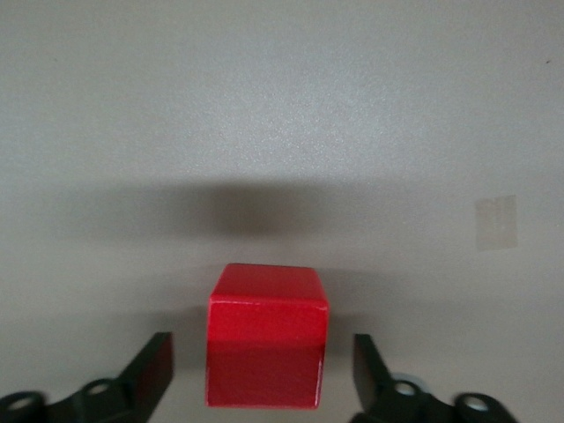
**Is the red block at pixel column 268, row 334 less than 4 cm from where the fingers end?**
yep

